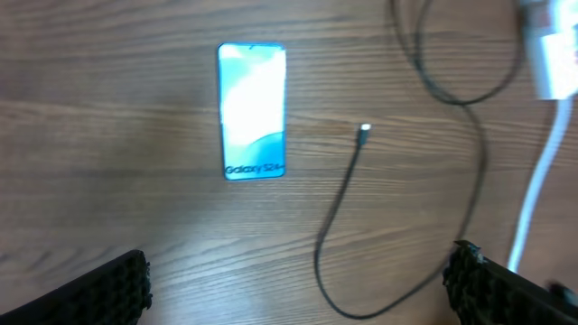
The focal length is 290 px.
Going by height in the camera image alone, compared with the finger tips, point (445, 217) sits higher.
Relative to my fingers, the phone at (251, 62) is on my left.
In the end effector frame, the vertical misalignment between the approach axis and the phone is 3 centimeters up.
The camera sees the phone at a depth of 33 centimeters.
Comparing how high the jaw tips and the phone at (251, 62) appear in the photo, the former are lower.
